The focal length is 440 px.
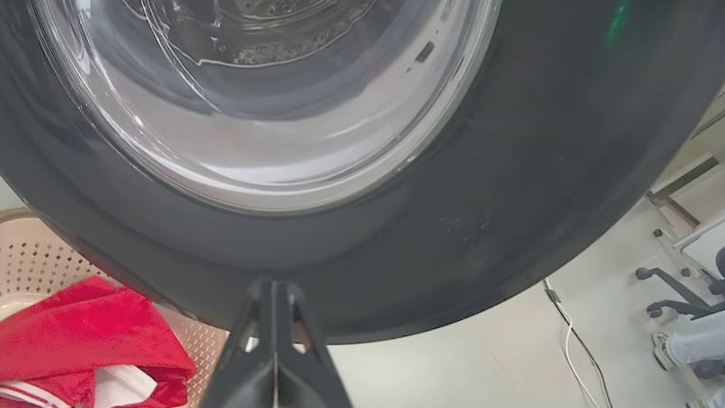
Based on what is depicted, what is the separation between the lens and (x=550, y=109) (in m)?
0.212

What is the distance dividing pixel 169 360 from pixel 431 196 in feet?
1.088

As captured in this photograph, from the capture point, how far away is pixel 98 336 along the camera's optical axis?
1.333ft

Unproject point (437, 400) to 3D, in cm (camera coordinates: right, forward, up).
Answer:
(13.5, 83.6, -36.4)

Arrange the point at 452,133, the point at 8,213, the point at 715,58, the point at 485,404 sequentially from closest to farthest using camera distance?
the point at 715,58
the point at 452,133
the point at 8,213
the point at 485,404

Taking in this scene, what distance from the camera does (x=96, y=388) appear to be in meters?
0.375

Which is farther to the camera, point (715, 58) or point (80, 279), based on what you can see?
point (80, 279)

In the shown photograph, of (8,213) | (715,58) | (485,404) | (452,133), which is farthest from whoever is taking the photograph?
(485,404)

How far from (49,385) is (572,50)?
1.500ft

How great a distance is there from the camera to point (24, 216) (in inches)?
14.99

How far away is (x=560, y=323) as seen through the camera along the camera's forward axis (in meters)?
1.457

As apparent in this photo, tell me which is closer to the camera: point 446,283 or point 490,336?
point 446,283

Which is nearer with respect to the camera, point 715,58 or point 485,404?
point 715,58

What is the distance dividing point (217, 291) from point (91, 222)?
97 millimetres

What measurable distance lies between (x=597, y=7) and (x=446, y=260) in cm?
13.5

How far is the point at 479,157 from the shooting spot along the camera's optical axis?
234 millimetres

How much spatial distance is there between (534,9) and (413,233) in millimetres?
122

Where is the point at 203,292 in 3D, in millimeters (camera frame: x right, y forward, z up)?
(-105, 280, -60)

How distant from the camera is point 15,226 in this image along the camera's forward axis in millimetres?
380

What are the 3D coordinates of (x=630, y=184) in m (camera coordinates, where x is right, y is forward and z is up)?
(0.114, 0.212, 0.008)

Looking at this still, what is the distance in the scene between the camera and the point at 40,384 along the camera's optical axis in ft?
1.135

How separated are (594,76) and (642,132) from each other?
30 millimetres

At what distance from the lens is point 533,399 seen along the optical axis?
107.3 centimetres
